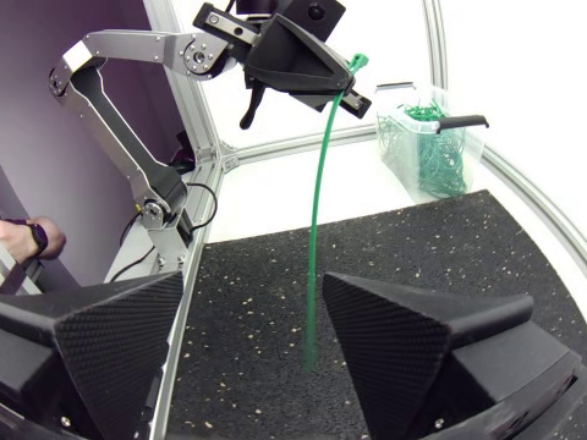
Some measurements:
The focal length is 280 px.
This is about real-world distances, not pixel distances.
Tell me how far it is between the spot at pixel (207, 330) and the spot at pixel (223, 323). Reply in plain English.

It's about 25 mm.

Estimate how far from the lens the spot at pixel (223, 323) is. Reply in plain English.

Somewhere near 363 mm.

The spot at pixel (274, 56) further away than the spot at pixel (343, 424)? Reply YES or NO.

NO.

